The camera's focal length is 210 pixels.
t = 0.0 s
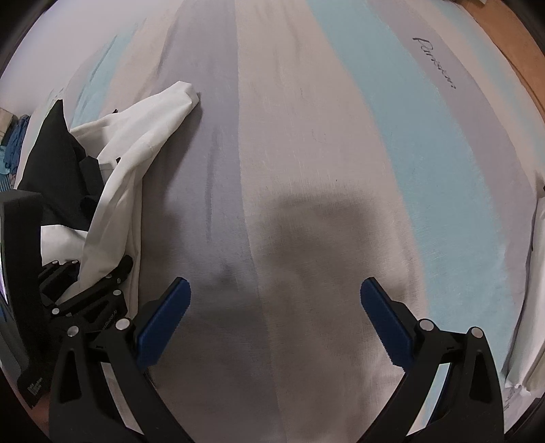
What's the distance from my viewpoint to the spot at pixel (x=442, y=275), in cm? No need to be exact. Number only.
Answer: 13
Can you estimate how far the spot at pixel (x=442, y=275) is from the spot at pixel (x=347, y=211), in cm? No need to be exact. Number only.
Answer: 10
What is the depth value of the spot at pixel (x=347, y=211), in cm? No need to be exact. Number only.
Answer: 16
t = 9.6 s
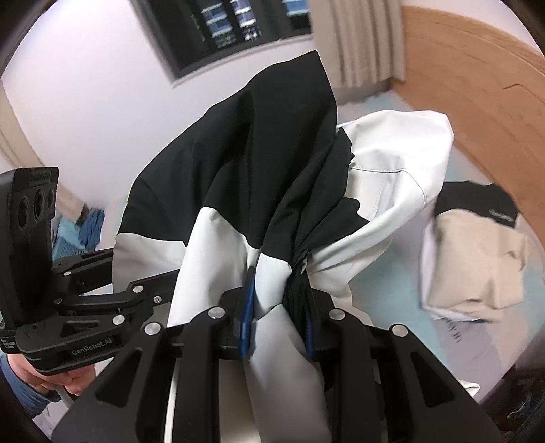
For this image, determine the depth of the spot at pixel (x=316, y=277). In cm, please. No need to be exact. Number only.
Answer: 13
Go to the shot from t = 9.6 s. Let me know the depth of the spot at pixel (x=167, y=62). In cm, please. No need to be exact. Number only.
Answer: 64
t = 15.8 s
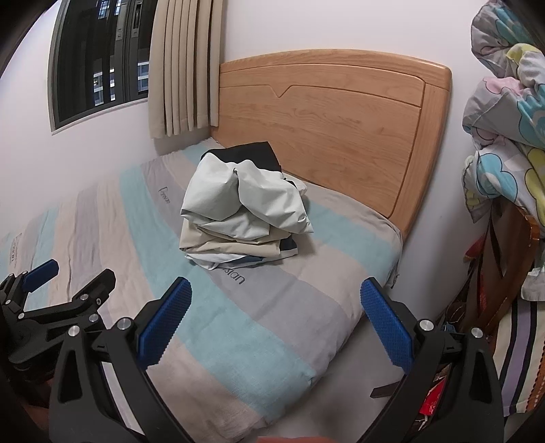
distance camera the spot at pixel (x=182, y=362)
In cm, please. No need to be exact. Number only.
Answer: 32
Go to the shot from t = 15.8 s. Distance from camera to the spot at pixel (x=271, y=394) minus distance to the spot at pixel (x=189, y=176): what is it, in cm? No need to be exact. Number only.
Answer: -73
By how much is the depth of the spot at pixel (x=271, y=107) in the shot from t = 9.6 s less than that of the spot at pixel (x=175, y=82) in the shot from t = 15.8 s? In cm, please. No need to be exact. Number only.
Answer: 77
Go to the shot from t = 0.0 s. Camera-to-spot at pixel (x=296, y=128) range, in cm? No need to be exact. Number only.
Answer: 18
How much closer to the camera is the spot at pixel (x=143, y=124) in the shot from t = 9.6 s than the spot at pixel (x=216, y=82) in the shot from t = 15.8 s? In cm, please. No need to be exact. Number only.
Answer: 26
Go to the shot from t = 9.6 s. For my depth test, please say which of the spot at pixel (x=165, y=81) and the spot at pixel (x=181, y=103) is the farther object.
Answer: spot at pixel (x=181, y=103)
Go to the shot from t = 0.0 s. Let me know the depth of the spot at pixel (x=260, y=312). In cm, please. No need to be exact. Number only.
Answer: 15
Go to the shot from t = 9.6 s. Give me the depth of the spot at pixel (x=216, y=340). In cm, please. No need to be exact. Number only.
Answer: 7
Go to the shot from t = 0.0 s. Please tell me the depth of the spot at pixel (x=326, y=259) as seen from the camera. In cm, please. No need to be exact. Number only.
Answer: 15
